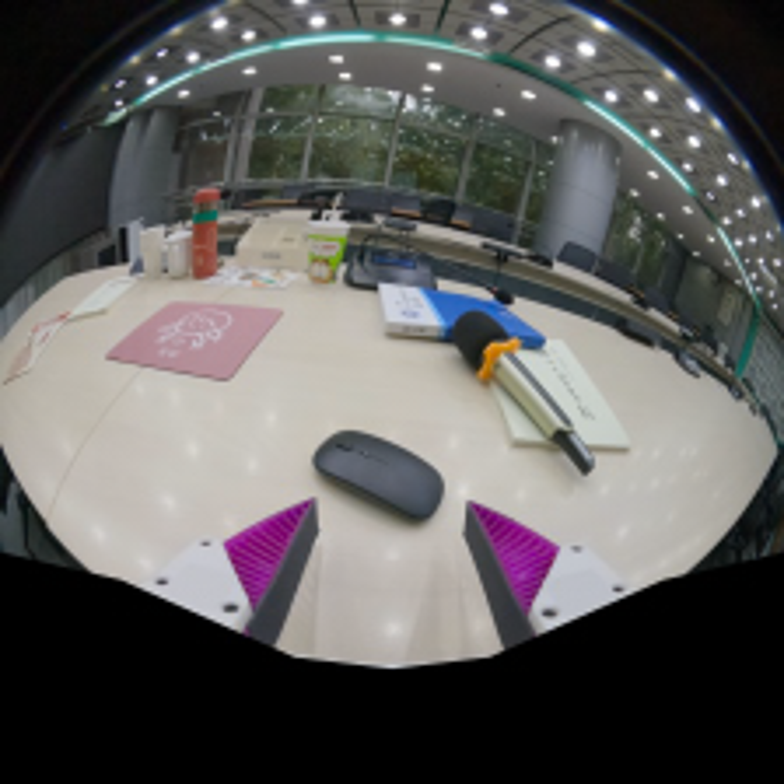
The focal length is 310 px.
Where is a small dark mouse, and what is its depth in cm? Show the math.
Pixel: (372, 467)
Edge pixels: (325, 442), (438, 499)
Apparent size = sqrt((438 - 325)**2 + (499 - 442)**2) = 127 px
Real size ~ 10.4 cm
Distance = focal length * real size / apparent size = 310 * 10.4 / 127 = 25.4 cm
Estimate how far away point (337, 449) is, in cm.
24.9
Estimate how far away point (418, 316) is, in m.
0.486
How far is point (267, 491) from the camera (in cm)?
22.3
